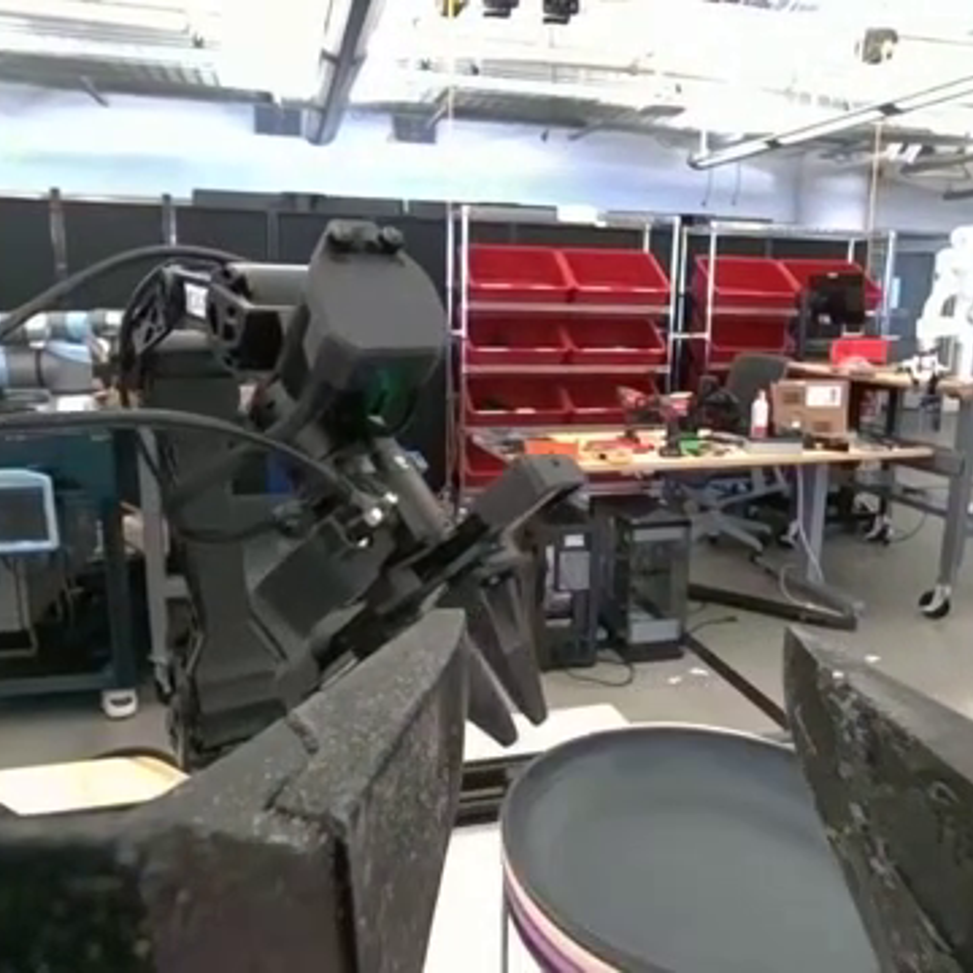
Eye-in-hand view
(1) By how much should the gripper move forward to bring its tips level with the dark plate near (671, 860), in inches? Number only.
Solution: 8.2
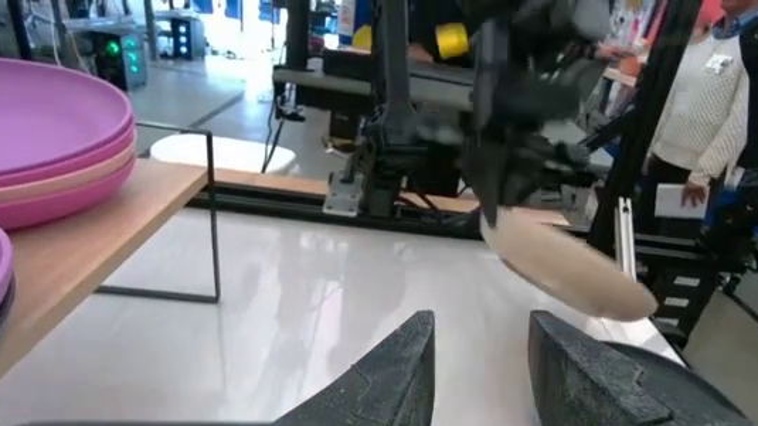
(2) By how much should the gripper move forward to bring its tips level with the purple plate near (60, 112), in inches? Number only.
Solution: 9.7
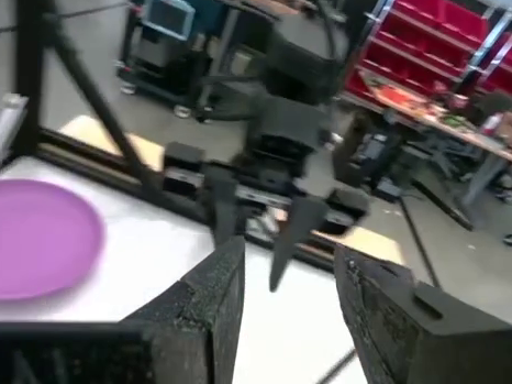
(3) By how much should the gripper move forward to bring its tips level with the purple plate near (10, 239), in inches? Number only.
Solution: 11.3
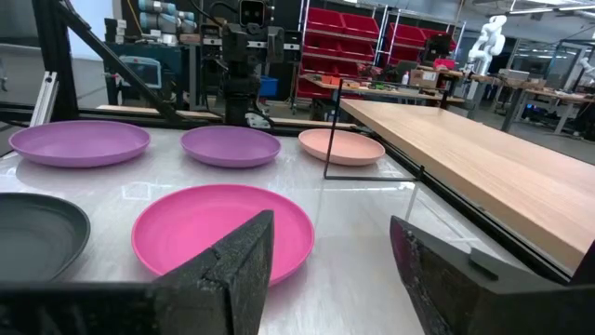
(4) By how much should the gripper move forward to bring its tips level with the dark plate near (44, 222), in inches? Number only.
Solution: 7.0
